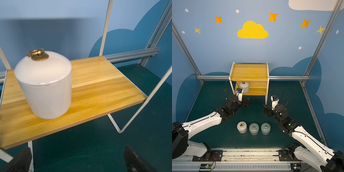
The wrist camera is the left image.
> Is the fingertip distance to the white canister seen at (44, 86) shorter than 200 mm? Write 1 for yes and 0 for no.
1
